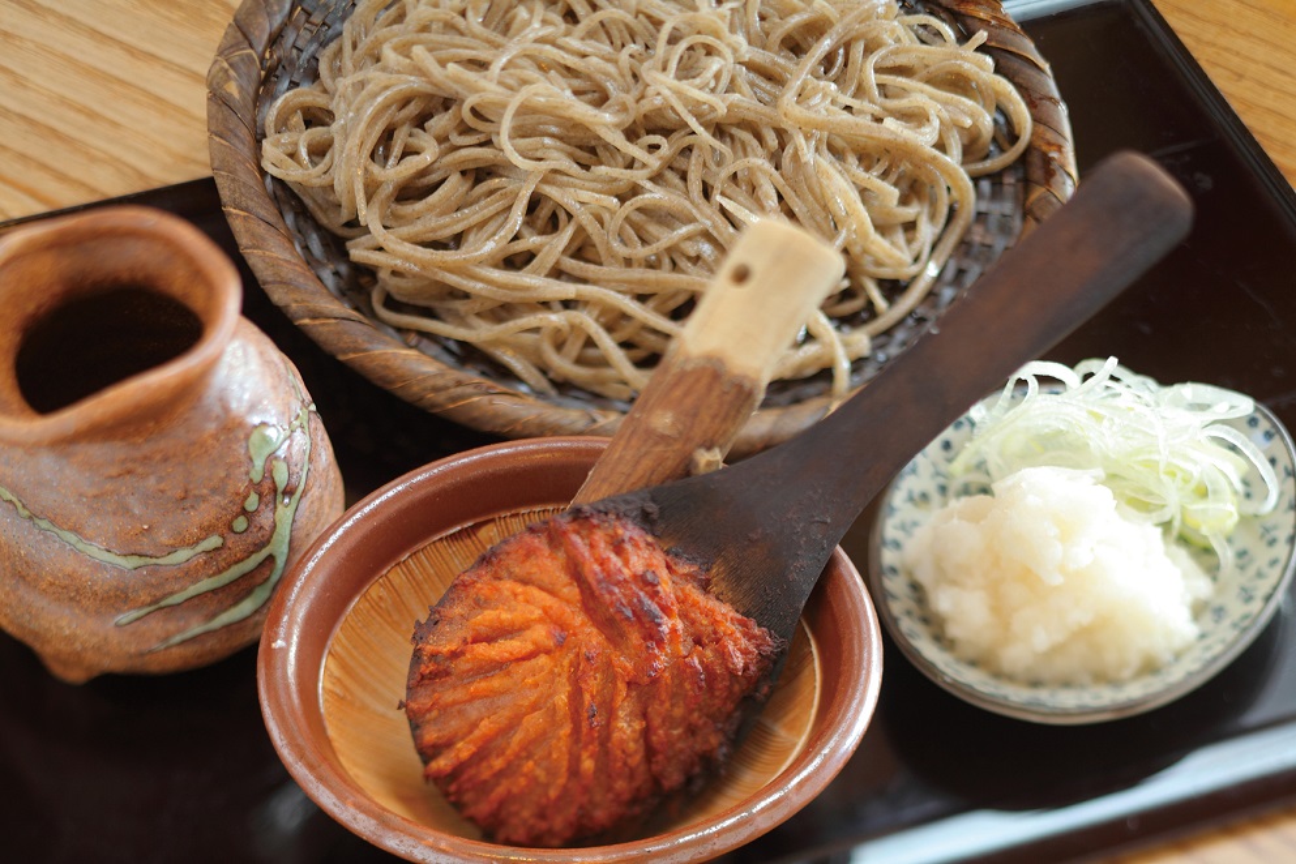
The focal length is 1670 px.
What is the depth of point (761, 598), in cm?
35.8
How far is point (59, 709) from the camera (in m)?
0.42
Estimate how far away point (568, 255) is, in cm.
51.7
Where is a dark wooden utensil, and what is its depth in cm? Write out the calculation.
Pixel: (914, 398)
Opposite edges: (700, 560), (1175, 184)
Size in pixels = √((1175 - 700)² + (560 - 184)²) = 606 px
Actual size ≈ 12.8 cm
Depth = focal length × actual size / size in pixels = 1670 × 12.8 / 606 = 35.3 cm
